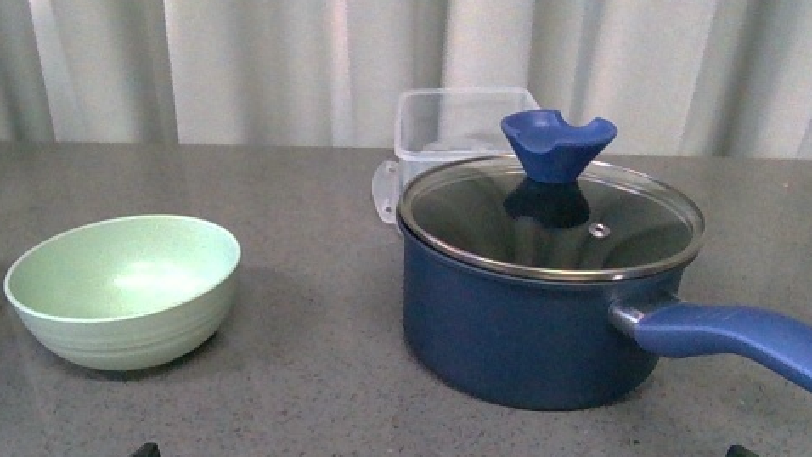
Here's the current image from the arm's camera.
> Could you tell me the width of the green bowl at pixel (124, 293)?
12.6 cm
